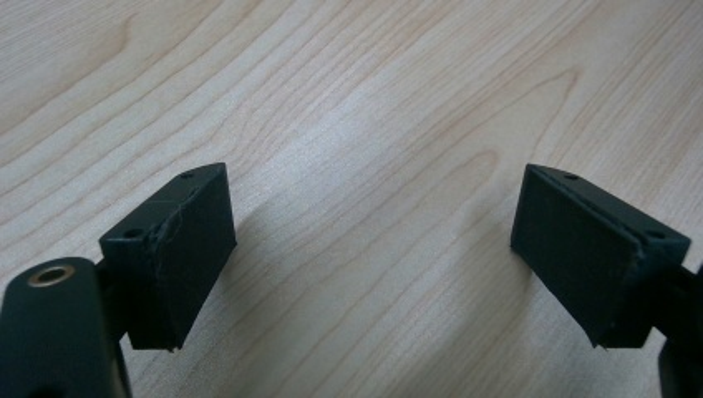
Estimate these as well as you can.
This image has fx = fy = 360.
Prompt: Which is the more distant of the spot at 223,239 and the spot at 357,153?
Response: the spot at 357,153

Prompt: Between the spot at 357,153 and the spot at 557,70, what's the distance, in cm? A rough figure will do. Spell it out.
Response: eight centimetres

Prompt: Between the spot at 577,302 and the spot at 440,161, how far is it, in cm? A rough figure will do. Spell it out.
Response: six centimetres

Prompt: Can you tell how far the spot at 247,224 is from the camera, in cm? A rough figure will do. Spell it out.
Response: eleven centimetres

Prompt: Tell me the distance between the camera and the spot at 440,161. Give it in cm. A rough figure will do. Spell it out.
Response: twelve centimetres

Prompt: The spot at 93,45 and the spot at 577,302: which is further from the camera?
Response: the spot at 93,45

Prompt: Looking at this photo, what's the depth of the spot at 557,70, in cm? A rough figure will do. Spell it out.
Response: thirteen centimetres

